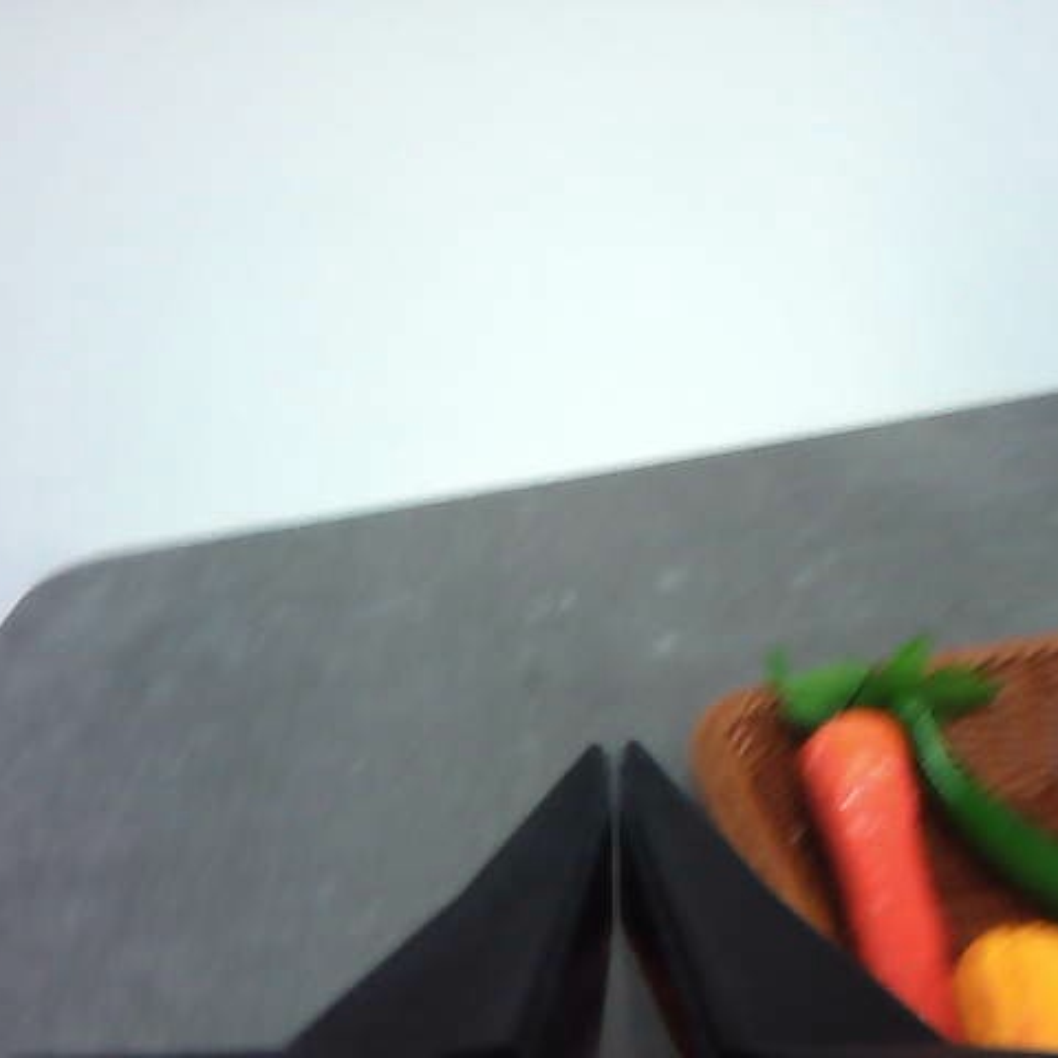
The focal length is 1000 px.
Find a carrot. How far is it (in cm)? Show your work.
Location: (856, 765)
Endpoints: (841, 889), (929, 867)
Span in the image = √((929 − 841)² + (889 − 867)²) = 91 px
Physical span ≈ 3.0 cm
Distance from the camera = focal length × physical span / span in the image = 1000 × 3.0 / 91 = 33.0 cm
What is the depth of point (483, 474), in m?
0.798
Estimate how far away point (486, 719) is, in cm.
52.5
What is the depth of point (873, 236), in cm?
77.3
